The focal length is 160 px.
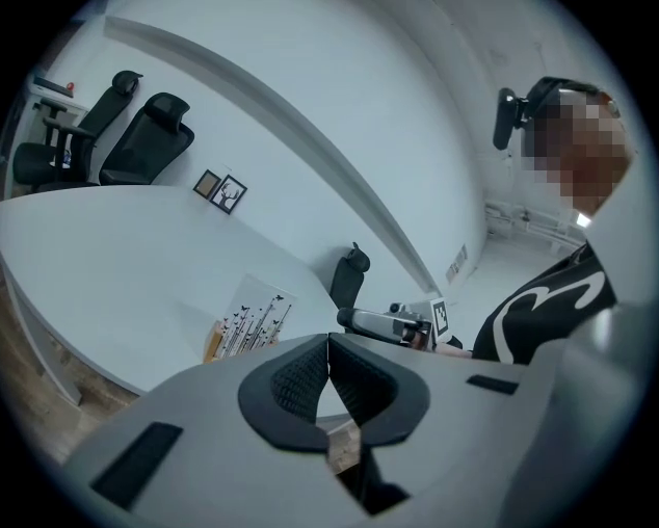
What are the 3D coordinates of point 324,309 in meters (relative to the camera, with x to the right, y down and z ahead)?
(-0.020, 0.193, 0.653)

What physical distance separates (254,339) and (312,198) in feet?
3.101

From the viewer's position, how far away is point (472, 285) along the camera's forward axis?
195.7cm

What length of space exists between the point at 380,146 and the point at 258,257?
99.3cm

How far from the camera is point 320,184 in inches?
37.51

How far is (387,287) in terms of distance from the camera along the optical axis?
156.0cm

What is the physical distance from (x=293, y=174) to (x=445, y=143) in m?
1.361

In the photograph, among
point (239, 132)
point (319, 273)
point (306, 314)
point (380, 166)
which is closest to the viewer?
point (306, 314)

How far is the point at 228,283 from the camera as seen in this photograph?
0.370 metres

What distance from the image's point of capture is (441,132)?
941 mm

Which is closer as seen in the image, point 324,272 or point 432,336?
point 432,336

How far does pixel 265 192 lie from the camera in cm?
87.0

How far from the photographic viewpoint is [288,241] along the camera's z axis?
3.421 ft

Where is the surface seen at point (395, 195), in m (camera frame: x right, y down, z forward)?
(0.471, -0.486, 1.021)

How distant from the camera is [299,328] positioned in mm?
412

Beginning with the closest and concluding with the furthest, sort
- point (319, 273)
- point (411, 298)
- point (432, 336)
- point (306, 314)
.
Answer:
point (432, 336)
point (306, 314)
point (319, 273)
point (411, 298)

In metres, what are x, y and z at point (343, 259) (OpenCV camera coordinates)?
(0.089, -0.030, 0.991)

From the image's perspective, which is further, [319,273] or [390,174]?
[319,273]

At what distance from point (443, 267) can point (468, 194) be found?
0.903 m

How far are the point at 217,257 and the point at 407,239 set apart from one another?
130.2 cm

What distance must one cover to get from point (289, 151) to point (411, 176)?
2.863ft

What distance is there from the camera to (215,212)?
70.3 centimetres

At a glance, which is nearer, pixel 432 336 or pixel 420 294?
pixel 432 336
